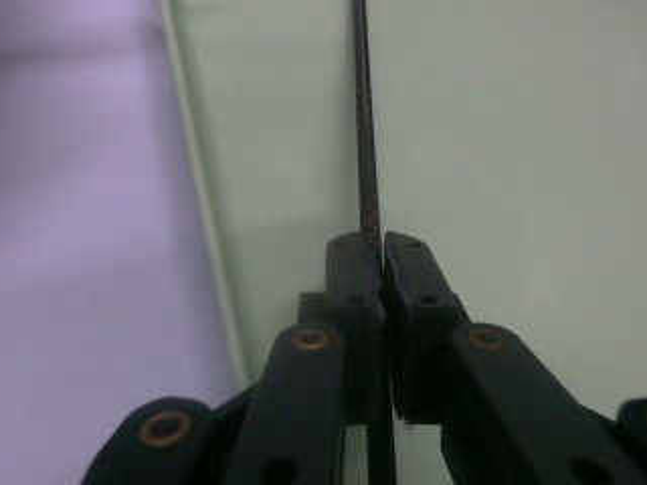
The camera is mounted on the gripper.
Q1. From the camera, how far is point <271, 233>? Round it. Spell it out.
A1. thirteen centimetres

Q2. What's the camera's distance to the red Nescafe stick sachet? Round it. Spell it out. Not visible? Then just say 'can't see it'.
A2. can't see it

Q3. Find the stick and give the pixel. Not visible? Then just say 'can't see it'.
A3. <368, 132>

